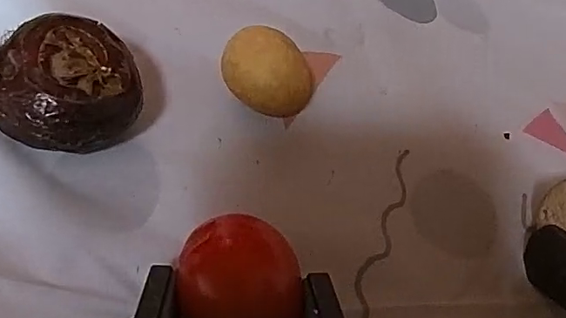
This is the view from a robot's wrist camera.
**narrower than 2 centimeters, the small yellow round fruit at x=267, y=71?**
No.

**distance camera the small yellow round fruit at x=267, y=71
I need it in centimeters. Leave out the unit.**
15

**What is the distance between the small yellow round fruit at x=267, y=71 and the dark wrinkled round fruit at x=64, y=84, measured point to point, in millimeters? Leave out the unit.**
58

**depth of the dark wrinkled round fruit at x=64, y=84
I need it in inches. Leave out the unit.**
5

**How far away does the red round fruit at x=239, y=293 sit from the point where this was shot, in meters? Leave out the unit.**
0.10

